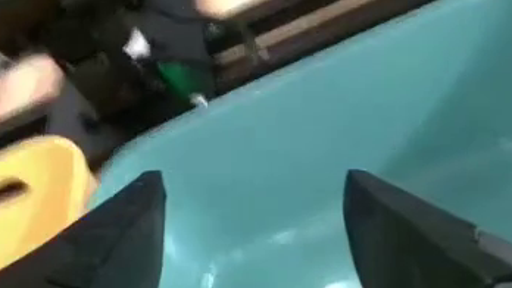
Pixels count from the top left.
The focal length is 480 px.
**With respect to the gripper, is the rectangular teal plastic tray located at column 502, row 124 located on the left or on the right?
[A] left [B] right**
[B] right

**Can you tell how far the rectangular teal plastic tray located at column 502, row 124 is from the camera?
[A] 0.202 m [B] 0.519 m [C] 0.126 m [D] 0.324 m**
[A] 0.202 m

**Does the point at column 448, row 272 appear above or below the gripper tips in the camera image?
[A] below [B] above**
[A] below

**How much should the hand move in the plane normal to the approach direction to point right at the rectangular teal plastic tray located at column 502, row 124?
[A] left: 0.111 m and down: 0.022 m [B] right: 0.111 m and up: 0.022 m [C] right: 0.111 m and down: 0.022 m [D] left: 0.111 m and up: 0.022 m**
[C] right: 0.111 m and down: 0.022 m

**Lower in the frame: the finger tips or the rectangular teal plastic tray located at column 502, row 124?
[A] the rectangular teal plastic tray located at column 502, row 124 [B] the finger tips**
[B] the finger tips

